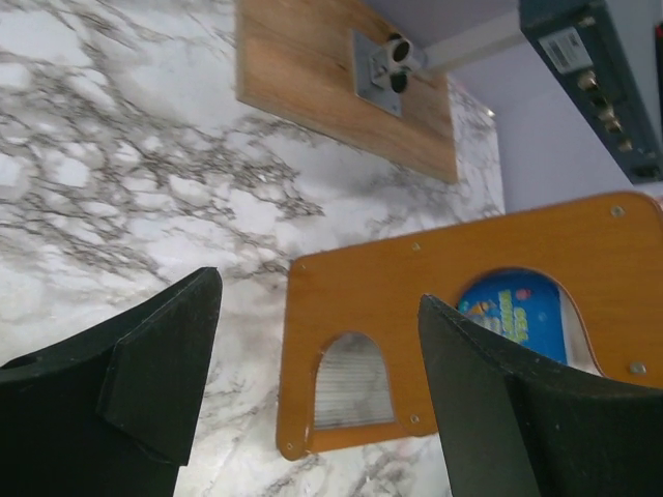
Question: Lateral offset direction of the wooden board seen at (295,77) relative to the TCP: left or right?
Answer: Left.

Question: Along the approach direction, how far must the gripper still advance to reach the wooden board seen at (295,77)?
Answer: 362 millimetres.

